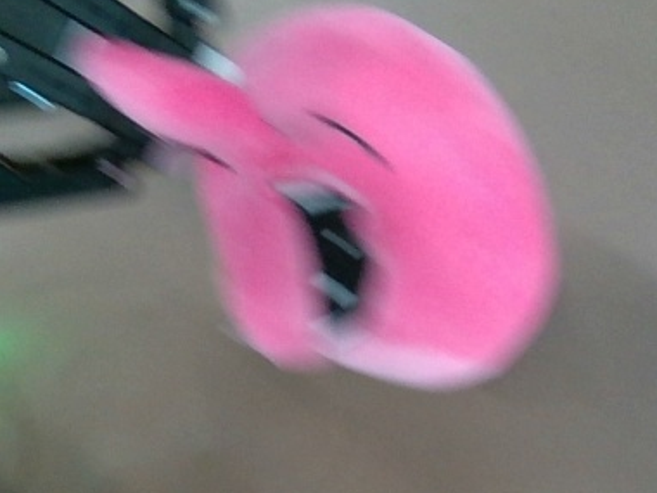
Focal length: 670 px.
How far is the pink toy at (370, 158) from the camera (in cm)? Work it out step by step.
Physical size ~ 10.9 cm
Opposite edges: (216, 253), (487, 87)
Size in pixels = sqrt((487 - 216)**2 + (253 - 87)**2) = 318 px
Depth = focal length * physical size / size in pixels = 670 * 10.9 / 318 = 23.0 cm
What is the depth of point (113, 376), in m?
0.754
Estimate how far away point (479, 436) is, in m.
0.624
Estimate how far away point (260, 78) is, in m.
0.222
